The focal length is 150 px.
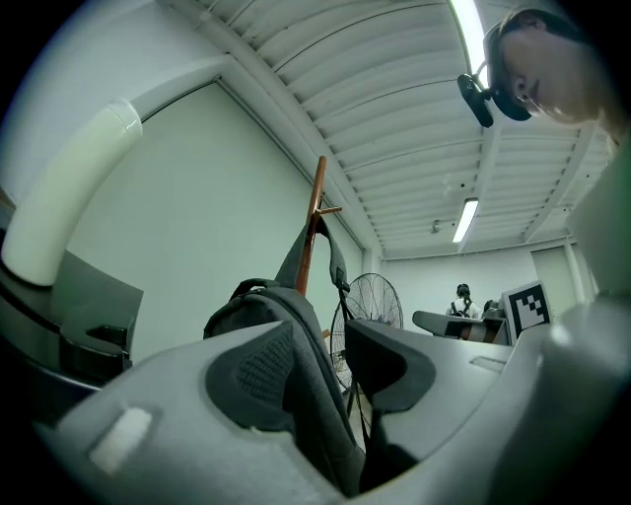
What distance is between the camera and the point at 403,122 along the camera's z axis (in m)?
1.152

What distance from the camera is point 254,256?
1.039m

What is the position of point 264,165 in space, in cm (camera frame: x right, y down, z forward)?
(-45.9, -74.8, 117.6)

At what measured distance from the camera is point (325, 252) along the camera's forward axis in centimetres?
186.5

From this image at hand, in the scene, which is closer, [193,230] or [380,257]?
[193,230]

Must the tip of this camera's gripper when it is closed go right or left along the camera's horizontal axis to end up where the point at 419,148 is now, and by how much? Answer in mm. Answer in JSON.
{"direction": "right", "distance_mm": 1201}

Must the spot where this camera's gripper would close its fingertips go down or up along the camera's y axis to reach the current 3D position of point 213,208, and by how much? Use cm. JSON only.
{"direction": "up", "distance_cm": 31.0}

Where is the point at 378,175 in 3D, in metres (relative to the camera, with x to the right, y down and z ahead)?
(0.850, -1.030, 1.844)

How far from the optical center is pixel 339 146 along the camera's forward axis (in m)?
1.604

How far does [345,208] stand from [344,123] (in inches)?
45.64

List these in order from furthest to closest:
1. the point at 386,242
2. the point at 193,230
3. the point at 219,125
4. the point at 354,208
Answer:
the point at 386,242 → the point at 354,208 → the point at 219,125 → the point at 193,230

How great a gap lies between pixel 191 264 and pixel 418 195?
278.9 centimetres

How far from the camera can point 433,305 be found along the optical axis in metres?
2.665

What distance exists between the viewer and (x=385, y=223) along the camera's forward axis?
2.784 meters

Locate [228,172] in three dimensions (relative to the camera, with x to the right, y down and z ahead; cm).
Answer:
(-62.5, -54.9, 89.3)

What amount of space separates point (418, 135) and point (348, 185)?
112.2 centimetres

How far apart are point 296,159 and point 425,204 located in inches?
84.27

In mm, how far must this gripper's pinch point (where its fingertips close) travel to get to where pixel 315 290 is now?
1552

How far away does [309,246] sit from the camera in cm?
40.7

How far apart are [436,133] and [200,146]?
7.259 ft

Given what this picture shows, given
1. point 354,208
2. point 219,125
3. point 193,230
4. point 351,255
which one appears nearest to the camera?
point 193,230

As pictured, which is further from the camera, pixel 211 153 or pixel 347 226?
pixel 347 226

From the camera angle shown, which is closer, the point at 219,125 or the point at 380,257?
the point at 219,125

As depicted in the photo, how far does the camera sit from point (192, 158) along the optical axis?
26.76 inches

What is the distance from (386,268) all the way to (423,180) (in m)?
2.435

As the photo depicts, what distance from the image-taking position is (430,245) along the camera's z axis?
308.1 centimetres

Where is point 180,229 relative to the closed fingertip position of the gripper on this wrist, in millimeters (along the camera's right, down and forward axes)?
(-750, -164, 534)
